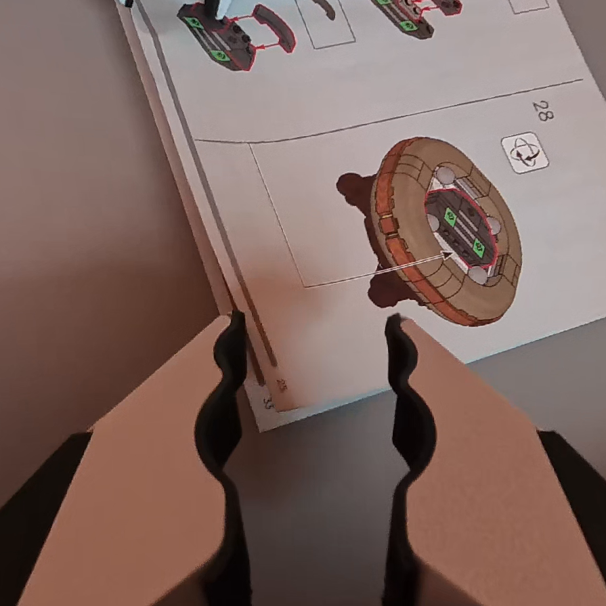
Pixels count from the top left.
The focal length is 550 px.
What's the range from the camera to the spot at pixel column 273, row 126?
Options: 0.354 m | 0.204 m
0.204 m

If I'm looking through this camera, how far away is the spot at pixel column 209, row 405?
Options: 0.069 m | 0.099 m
0.099 m

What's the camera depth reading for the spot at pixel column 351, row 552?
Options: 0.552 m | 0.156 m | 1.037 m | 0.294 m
0.156 m

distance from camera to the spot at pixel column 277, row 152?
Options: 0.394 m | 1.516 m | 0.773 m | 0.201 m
0.201 m

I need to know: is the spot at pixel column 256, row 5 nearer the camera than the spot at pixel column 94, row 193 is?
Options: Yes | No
No

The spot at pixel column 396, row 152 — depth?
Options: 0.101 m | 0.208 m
0.208 m

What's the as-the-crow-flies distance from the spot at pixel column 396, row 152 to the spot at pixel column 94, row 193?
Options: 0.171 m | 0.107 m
0.107 m

